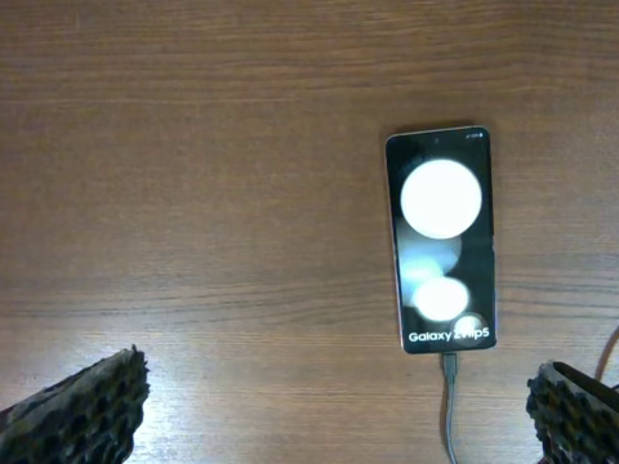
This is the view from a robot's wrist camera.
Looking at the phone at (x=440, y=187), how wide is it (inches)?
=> 2.8 inches
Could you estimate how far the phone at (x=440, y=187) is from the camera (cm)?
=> 29.3 centimeters
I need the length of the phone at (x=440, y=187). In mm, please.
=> 163 millimeters
